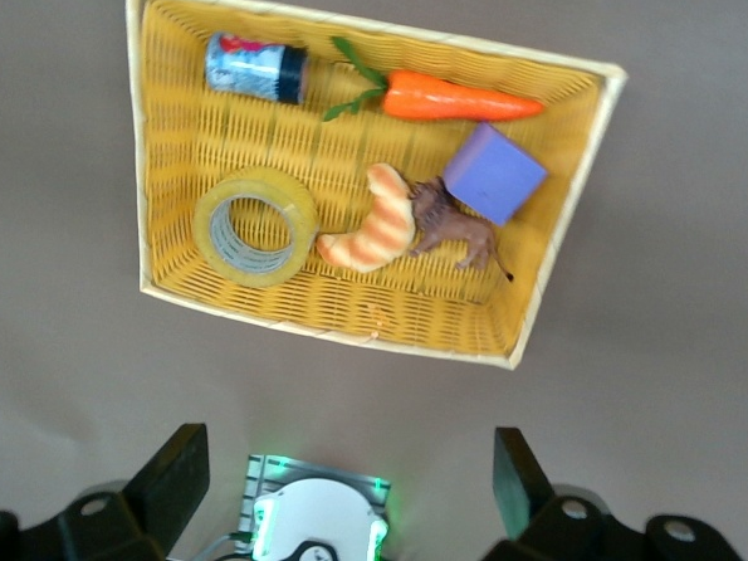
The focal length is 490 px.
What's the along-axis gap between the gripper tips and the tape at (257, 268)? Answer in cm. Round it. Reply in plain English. Along where the gripper points, the separation between its tips and the tape at (257, 268) is 33 cm.
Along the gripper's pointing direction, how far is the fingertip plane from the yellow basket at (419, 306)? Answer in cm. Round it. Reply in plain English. The forward offset of the yellow basket at (419, 306) from the gripper's fingertips along the tool axis is 35 cm.
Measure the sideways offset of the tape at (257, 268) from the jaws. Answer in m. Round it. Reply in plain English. I need to move sideways to line up with the tape at (257, 268), and the move is 0.12 m to the left.
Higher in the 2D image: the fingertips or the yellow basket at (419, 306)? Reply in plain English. The yellow basket at (419, 306) is higher in the 2D image.
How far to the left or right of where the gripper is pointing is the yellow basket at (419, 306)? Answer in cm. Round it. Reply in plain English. The side offset from the fingertips to the yellow basket at (419, 306) works out to 5 cm to the right.
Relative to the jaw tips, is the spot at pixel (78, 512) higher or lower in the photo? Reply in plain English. The spot at pixel (78, 512) is lower in the photo.
